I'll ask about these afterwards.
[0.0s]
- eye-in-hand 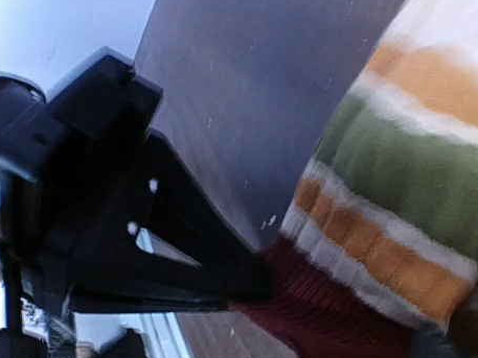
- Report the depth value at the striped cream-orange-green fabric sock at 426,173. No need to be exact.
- 9 cm
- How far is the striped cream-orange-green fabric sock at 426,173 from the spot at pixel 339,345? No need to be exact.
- 7 cm
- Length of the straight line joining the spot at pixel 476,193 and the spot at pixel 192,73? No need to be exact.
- 25 cm
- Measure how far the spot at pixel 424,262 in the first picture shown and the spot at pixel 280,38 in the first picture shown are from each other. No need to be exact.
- 14 cm
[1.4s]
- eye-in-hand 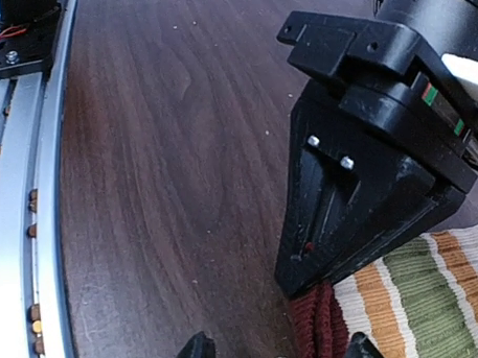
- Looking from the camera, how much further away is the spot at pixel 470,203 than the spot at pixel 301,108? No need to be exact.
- 7 cm
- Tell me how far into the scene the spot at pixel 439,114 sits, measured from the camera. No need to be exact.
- 9 cm
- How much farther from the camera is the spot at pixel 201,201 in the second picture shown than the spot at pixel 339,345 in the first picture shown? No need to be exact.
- 8 cm
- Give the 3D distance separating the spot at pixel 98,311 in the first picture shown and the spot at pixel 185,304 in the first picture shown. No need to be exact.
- 3 cm
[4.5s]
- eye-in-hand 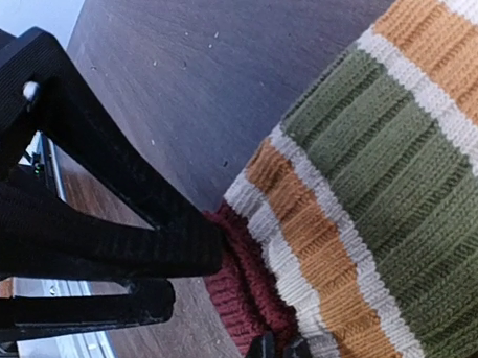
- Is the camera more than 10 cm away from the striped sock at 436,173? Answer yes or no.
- no
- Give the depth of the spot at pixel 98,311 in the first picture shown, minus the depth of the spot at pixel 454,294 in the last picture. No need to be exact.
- 6 cm
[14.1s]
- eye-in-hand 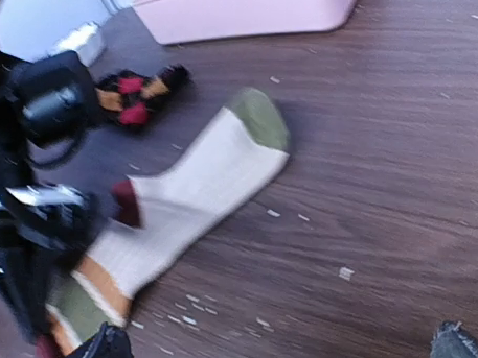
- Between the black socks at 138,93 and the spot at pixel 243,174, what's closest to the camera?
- the spot at pixel 243,174
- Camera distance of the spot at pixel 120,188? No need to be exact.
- 30 cm
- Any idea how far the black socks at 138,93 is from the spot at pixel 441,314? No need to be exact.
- 37 cm
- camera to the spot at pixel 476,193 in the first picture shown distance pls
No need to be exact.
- 8 cm
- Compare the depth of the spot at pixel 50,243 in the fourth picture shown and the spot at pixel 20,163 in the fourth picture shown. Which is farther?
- the spot at pixel 20,163 in the fourth picture shown
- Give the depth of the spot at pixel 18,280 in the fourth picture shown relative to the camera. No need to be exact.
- 22 cm
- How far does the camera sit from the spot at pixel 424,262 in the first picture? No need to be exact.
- 9 cm
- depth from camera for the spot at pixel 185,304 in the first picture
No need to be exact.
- 13 cm
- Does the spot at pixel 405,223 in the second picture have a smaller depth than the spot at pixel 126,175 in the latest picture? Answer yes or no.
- yes
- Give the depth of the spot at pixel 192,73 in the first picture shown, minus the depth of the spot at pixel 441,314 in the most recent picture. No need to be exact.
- 14 cm
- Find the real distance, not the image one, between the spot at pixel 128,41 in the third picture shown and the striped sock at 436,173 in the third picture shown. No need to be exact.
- 23 cm
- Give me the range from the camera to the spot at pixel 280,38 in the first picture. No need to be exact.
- 18 cm
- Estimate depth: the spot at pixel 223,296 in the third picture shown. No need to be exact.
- 11 cm
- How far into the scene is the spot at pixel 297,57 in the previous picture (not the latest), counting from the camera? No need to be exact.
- 11 cm
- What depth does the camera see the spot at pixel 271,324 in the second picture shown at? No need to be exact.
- 15 cm
